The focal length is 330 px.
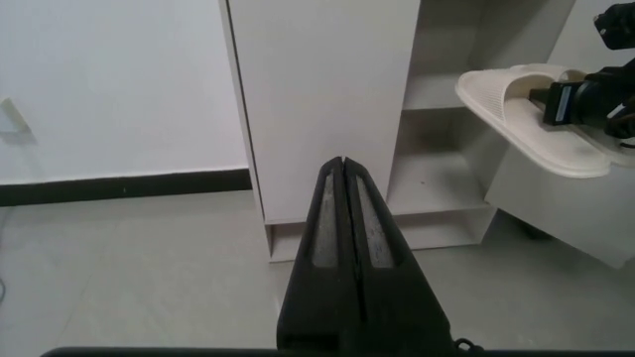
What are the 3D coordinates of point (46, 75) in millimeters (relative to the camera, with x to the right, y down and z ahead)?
(-525, -207, 635)

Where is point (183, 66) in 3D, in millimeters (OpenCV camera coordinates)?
(-262, -229, 647)

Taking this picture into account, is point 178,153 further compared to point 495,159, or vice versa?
point 178,153

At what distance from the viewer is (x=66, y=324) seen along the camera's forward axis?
607mm

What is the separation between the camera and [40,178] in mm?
775

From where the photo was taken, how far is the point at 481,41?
624 mm

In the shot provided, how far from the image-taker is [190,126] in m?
0.728

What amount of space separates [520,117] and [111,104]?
0.733m

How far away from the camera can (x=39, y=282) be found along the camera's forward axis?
66.8cm

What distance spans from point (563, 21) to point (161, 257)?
814mm

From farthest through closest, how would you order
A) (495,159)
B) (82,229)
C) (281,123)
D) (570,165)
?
(82,229)
(495,159)
(281,123)
(570,165)

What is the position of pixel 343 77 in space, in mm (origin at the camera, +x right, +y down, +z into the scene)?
(39, -138, 432)

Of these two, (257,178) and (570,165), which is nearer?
(570,165)

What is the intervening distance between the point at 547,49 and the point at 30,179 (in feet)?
3.528

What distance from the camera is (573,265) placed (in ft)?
2.252

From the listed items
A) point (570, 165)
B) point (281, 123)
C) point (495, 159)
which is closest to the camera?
point (570, 165)

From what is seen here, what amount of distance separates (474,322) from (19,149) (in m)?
1.023

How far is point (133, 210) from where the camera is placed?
795 mm

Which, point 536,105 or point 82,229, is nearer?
point 536,105

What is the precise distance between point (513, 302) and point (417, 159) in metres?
0.343

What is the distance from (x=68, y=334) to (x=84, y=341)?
0.146 feet

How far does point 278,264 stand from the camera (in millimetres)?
695

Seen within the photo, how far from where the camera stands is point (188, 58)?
63.7 centimetres
